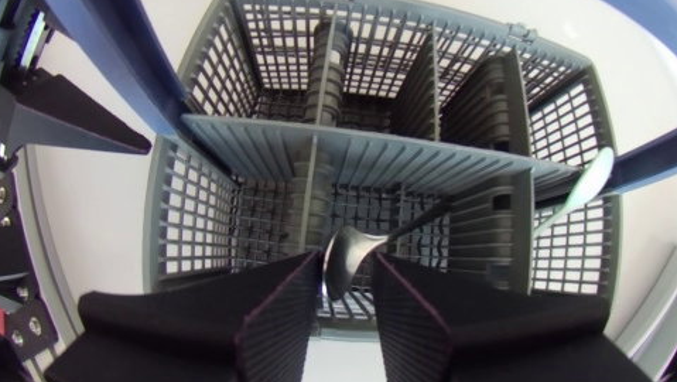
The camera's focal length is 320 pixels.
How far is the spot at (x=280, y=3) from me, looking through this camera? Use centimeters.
14.6 cm from the camera.

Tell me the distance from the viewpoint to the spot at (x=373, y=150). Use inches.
I'd estimate 5.5 in.

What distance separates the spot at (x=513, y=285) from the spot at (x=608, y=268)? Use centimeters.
Approximately 6.3 cm.

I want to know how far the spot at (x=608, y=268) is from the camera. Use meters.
It's roughly 0.129 m from the lens.

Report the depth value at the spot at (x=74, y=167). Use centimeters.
It's roughly 22.2 cm from the lens.

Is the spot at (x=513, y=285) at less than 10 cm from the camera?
No.

